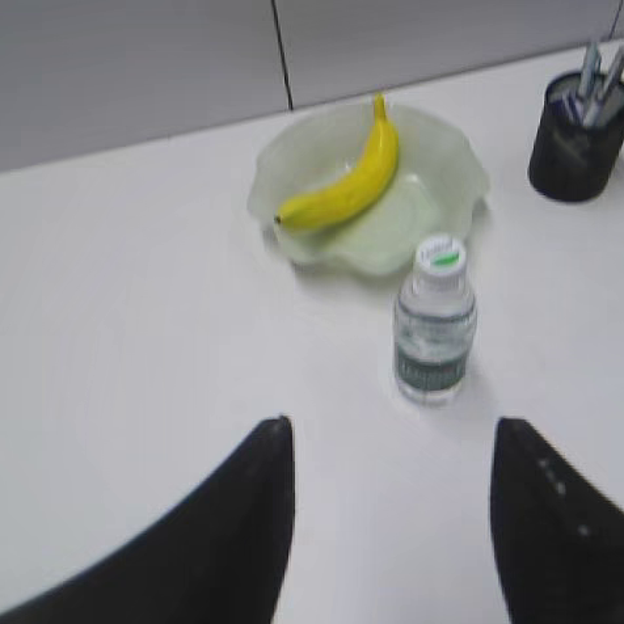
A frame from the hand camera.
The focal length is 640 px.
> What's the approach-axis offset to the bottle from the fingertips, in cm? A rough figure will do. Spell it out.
twenty-eight centimetres
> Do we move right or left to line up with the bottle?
right
